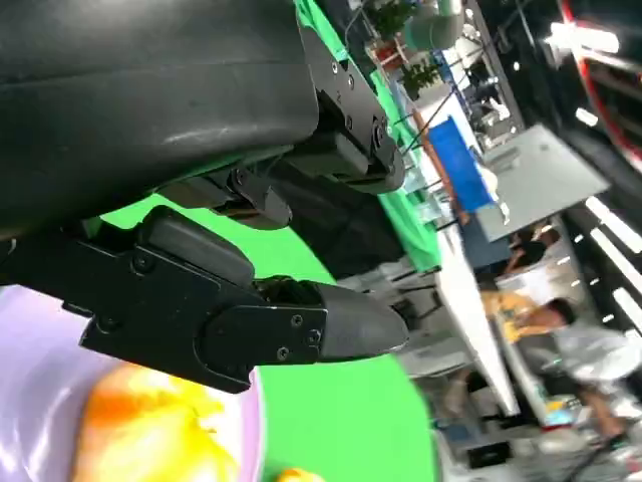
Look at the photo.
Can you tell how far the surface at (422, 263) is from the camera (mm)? Approximately 966 millimeters.
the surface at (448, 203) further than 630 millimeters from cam Yes.
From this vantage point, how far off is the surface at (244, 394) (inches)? Approximately 12.1 inches.
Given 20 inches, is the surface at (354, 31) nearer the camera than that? No.
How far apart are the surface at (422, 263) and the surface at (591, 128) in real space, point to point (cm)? Approximately 560.6 centimeters.
